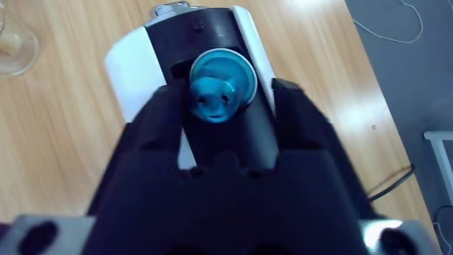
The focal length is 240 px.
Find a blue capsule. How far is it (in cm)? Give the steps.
Position in the image: (218, 89)
Edges: (223, 48), (223, 122)
Size in pixels = 122 - 48 = 74 px
Real size ≈ 3.4 cm
Depth = focal length * real size / size in pixels = 240 * 3.4 / 74 = 11.0 cm
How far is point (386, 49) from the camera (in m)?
1.525
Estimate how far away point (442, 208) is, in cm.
147.1
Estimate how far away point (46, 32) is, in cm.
29.9
